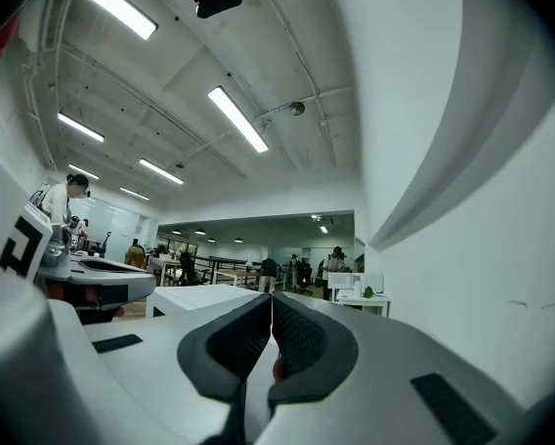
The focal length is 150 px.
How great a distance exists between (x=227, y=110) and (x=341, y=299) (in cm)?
257.7

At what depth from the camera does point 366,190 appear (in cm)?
190.6

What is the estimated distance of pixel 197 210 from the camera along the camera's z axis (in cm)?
448.4

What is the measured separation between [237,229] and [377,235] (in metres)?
4.262

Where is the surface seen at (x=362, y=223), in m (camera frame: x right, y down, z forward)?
(1.449, 0.021, 2.349)

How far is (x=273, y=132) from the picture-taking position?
227.3cm

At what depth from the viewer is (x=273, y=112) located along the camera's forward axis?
170.2 centimetres

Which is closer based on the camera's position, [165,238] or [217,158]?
[217,158]

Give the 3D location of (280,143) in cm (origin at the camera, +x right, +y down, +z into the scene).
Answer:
(6.5, -143.8, 249.4)

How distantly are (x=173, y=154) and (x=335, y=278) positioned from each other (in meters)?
4.734

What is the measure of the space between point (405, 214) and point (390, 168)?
37.2 centimetres

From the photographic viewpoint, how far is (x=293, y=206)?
9.981 feet

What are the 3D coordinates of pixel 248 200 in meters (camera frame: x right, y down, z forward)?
(-0.725, -0.566, 3.654)

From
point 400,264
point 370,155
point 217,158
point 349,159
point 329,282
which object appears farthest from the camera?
point 217,158

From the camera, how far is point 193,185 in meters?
4.824

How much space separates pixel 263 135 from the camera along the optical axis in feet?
7.979

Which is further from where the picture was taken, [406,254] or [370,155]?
[370,155]

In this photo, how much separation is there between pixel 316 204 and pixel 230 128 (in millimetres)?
2204

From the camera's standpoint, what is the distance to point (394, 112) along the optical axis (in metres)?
0.532

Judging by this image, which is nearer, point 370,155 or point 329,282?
point 370,155

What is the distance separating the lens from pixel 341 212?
2.649 metres

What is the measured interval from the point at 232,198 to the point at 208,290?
3.789 meters

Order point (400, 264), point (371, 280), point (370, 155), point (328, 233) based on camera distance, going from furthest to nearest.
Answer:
point (328, 233), point (371, 280), point (370, 155), point (400, 264)
